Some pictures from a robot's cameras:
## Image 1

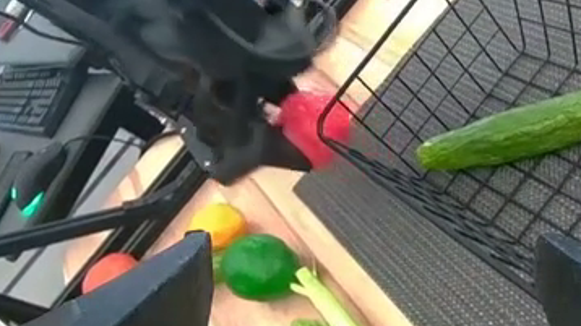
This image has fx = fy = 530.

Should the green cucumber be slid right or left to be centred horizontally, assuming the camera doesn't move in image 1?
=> left
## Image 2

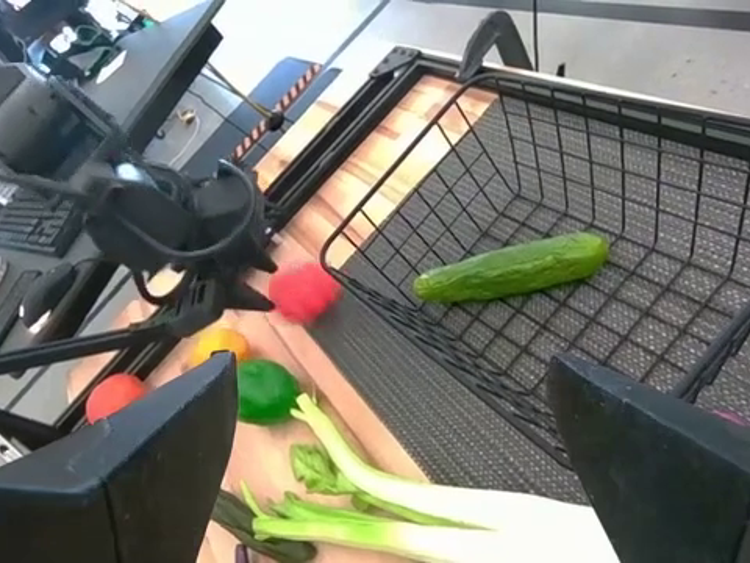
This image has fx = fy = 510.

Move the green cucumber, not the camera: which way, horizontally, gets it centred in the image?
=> left
